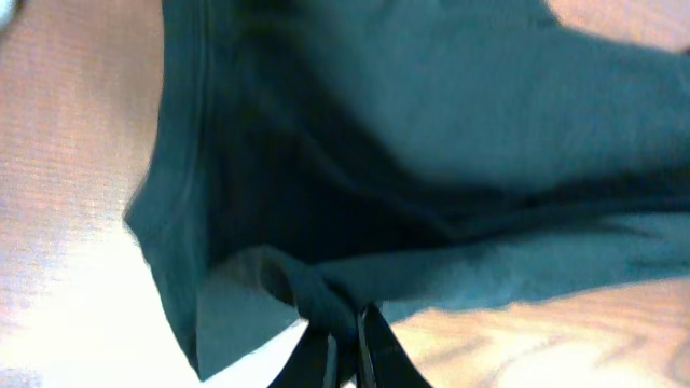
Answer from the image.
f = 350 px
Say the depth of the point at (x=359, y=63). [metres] 0.22
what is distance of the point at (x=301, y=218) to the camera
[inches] 8
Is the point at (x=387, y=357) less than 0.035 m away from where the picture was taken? nope
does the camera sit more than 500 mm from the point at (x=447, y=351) nope
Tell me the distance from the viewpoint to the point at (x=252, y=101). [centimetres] 20
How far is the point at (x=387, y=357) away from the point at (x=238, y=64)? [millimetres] 182
